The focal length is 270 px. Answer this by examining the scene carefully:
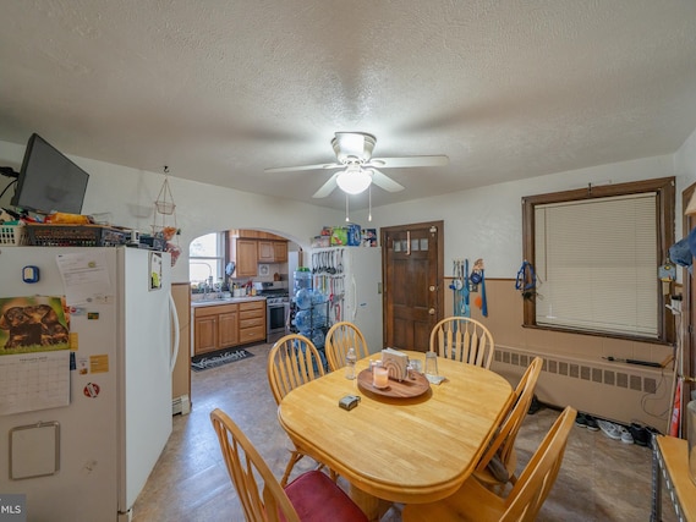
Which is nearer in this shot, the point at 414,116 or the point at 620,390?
the point at 414,116

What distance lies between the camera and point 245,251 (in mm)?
5235

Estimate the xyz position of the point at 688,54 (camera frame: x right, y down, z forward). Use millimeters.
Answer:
(1460, -894, 1269)

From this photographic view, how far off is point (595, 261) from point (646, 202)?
24.1 inches

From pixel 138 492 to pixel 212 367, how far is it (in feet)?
7.70

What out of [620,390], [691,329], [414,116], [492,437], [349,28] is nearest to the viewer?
[349,28]

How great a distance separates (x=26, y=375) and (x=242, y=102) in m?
1.81

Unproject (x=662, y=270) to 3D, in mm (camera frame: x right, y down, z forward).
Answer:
(2620, 80, 2453)

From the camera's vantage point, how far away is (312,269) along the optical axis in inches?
165

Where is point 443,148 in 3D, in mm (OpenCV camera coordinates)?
(744, -896, 2215)

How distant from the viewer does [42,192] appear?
1.60 metres

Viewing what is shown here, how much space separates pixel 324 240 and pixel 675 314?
11.3 ft

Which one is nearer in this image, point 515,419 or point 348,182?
point 515,419

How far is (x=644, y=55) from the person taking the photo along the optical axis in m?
1.27

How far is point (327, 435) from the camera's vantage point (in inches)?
46.4

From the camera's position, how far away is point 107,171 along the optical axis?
2.34m

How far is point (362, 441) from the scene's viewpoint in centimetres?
115

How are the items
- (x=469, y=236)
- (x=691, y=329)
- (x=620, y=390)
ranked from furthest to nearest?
(x=469, y=236)
(x=620, y=390)
(x=691, y=329)

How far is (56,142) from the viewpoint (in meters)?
1.91

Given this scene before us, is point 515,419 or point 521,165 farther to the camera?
point 521,165

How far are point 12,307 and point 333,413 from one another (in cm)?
169

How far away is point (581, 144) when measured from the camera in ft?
7.34

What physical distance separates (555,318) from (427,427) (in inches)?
97.7
